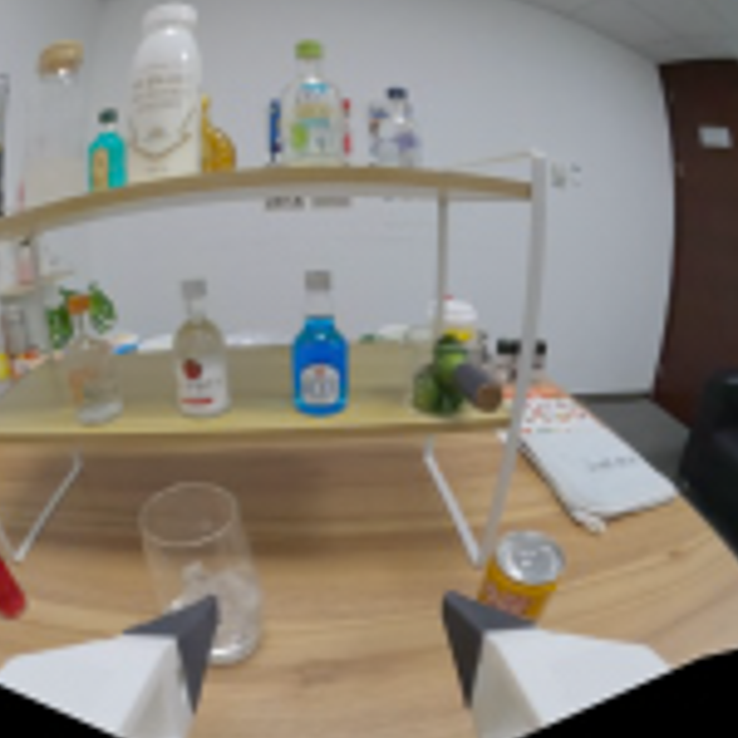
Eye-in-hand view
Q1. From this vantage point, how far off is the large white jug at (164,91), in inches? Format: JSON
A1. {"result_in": 8.2}

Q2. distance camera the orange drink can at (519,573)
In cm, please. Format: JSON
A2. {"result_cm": 24.5}

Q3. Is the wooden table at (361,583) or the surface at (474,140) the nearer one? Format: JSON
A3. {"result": "wooden table at (361,583)"}

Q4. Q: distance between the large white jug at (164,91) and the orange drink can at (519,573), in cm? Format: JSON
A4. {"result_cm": 38.6}

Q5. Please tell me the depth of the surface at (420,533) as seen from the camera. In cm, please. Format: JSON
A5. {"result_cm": 41.1}

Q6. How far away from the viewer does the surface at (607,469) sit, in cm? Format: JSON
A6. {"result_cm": 49.0}

